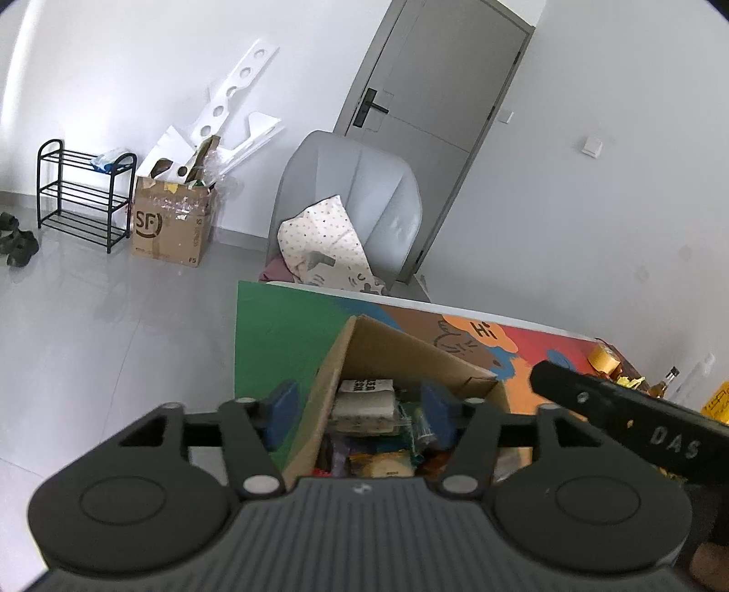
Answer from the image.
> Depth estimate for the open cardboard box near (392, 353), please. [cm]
Depth: 29.3 centimeters.
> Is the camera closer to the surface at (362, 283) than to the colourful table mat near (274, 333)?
no
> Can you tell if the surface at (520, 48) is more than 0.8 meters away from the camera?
yes
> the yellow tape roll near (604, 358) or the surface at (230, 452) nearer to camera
Closer: the surface at (230, 452)
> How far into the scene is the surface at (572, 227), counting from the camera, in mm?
1206 millimeters, roughly.
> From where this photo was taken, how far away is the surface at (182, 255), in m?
Maybe 1.512 meters.
